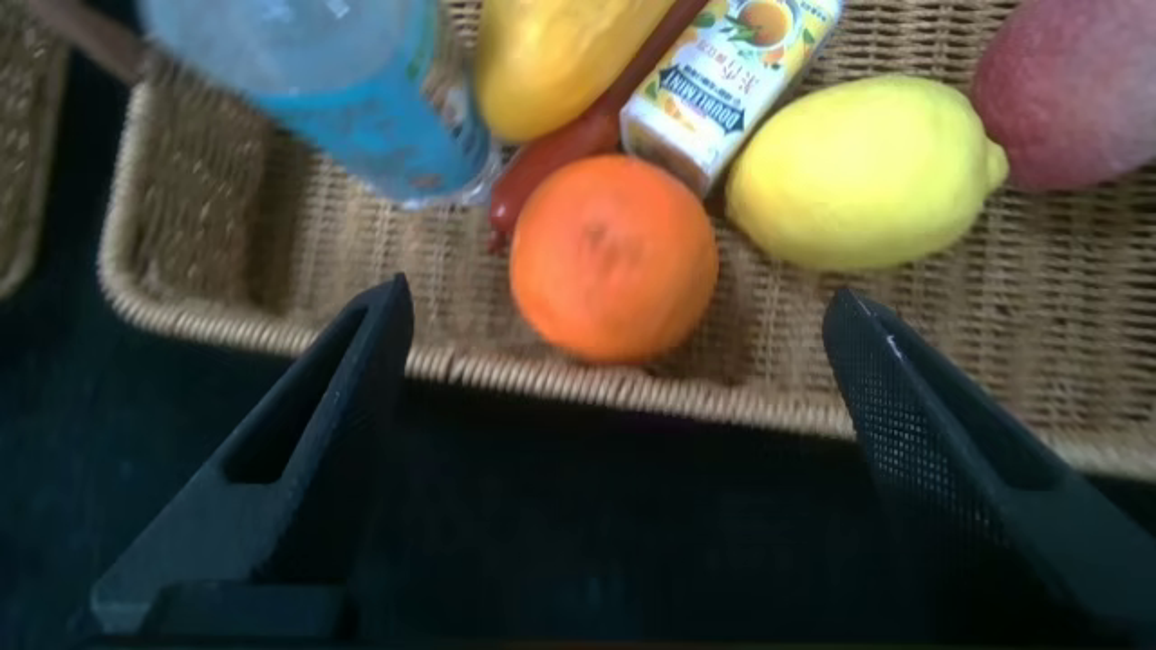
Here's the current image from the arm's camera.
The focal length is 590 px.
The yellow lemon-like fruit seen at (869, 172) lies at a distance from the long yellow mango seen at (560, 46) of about 0.105 m.
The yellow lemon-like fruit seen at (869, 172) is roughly 0.060 m across.
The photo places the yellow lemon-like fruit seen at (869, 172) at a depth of 0.180 m.
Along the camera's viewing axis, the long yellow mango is 0.189 m out.
